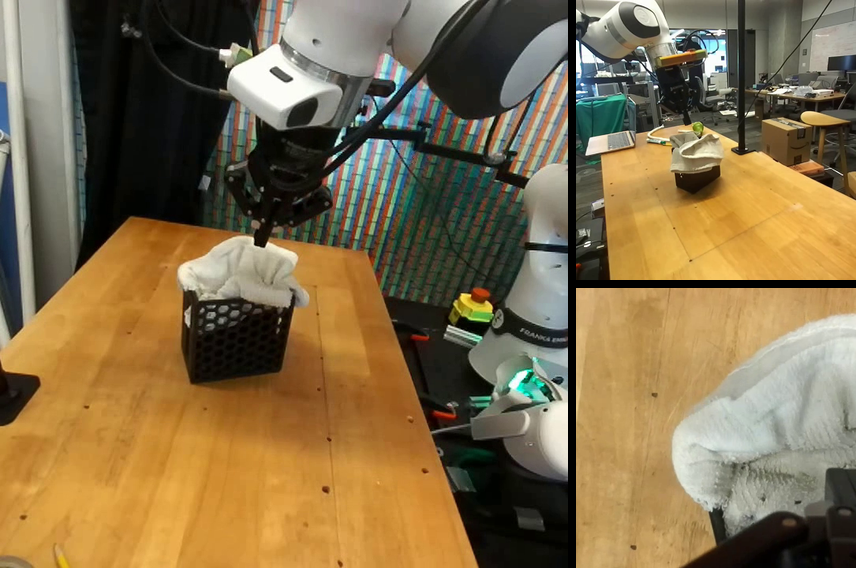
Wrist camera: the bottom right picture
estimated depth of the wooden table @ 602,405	42 centimetres.
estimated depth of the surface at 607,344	42 centimetres.
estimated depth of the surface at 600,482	42 centimetres.
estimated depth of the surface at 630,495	41 centimetres.
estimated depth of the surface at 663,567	40 centimetres.
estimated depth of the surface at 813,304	36 centimetres.
